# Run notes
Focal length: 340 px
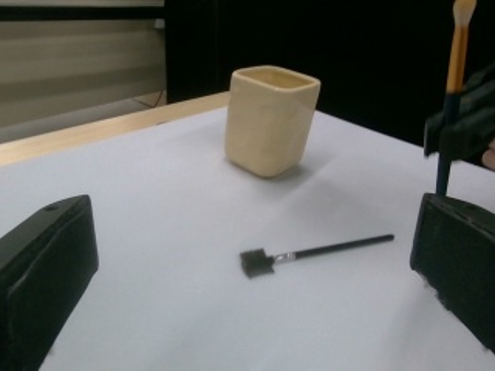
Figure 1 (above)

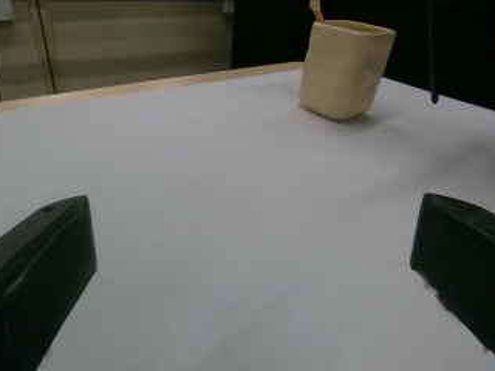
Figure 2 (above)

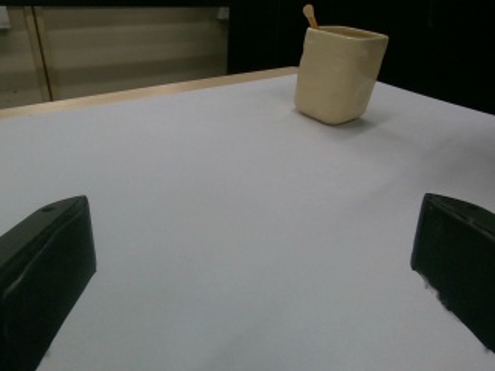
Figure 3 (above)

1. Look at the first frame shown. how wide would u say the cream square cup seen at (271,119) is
Roughly 9.6 centimeters.
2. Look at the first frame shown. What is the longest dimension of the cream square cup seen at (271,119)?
Roughly 13.8 centimeters at its longest.
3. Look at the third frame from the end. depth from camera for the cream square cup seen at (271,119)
Maybe 35.6 centimeters.
